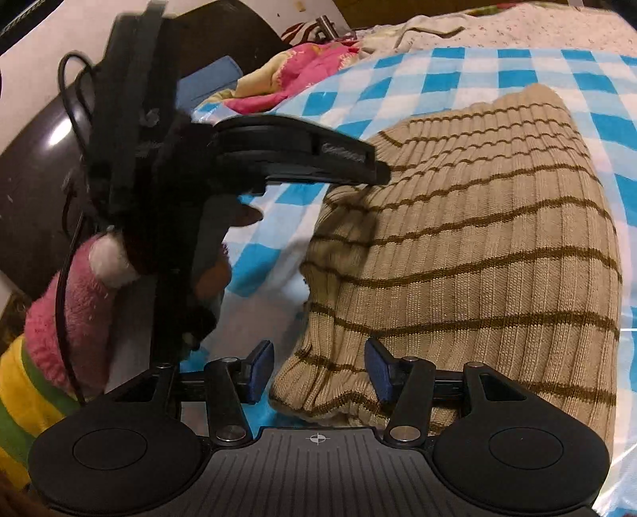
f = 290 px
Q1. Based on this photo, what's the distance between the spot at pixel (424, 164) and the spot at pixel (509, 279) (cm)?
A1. 10.4 cm.

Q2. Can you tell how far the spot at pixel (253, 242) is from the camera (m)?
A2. 0.293 m.

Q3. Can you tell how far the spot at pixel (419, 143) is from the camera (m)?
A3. 0.196 m.

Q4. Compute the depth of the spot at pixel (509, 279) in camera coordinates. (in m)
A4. 0.099 m.

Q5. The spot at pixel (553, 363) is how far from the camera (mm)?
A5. 75 mm.

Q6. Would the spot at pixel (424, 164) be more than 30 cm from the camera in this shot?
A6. No.

